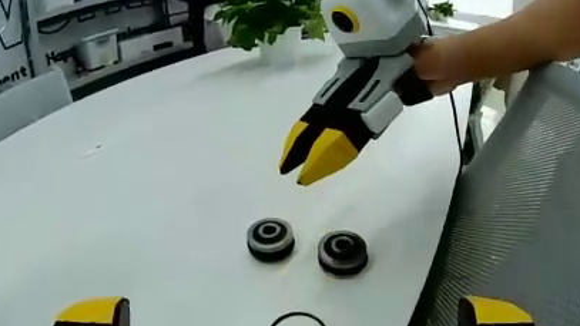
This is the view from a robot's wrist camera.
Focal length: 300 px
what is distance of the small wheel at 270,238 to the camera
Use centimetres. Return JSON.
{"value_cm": 25.9}
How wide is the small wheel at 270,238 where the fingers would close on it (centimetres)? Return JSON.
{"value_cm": 4.2}
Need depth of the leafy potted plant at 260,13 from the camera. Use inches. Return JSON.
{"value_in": 32.5}
